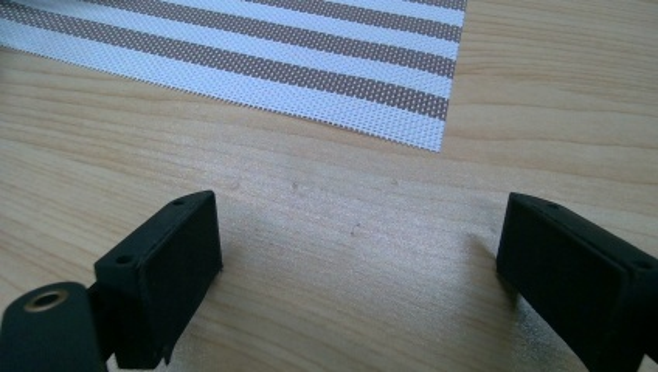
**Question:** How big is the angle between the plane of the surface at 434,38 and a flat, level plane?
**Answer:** 1°

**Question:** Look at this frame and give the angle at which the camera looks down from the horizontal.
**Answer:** 61°

